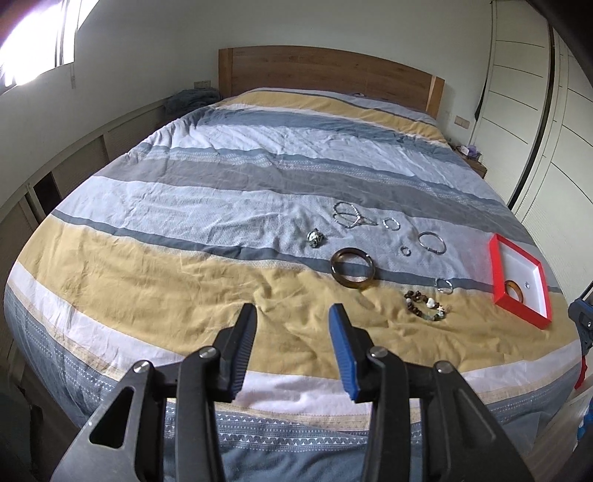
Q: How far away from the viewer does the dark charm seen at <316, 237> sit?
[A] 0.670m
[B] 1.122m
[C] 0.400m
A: C
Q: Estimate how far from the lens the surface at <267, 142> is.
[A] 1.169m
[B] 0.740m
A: B
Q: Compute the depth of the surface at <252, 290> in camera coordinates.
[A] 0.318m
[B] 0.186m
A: A
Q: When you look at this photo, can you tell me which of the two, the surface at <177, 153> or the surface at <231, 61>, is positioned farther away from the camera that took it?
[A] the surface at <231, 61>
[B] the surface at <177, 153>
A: A
